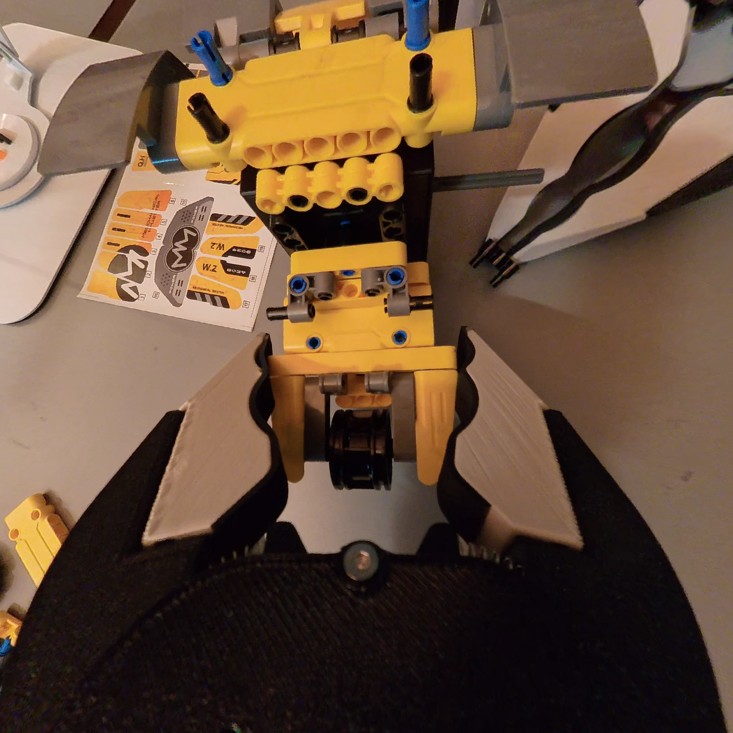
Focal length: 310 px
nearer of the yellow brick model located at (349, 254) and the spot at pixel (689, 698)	The spot at pixel (689, 698).
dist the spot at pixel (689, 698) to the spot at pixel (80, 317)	0.302 metres.
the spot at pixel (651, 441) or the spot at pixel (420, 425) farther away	The spot at pixel (651, 441).
